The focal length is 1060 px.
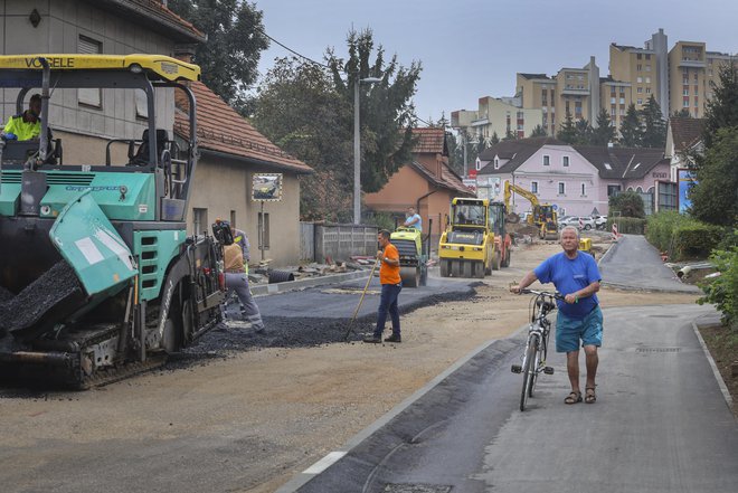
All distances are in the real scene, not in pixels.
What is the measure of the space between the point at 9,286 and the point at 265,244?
25.8 meters

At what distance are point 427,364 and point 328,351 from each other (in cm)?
190

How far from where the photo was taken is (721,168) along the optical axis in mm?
34594

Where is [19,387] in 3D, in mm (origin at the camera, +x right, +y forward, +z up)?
(-3621, 10969, -1460)

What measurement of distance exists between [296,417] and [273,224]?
2791 centimetres

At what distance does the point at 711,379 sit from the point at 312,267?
24.9 metres

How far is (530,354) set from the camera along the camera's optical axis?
10.6m

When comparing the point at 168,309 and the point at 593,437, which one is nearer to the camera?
the point at 593,437

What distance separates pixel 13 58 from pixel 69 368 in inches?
151

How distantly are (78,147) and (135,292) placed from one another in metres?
10.4

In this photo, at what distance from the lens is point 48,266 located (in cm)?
1076

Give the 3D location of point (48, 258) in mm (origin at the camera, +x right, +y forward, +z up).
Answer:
(-3254, 10750, -125)

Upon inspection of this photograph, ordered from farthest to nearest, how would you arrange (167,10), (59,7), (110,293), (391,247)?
(167,10) > (59,7) > (391,247) > (110,293)

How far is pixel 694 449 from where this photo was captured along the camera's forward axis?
832cm

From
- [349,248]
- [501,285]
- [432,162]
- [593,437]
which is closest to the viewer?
[593,437]

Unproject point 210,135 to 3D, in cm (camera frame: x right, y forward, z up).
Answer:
(-471, 3148, 329)

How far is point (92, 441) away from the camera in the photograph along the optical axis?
823 cm

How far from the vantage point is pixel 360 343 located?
644 inches

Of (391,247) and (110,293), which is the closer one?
(110,293)

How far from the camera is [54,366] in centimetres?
1034

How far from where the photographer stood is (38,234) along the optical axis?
10.7 meters

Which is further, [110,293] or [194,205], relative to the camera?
[194,205]

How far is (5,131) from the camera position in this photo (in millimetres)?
12117
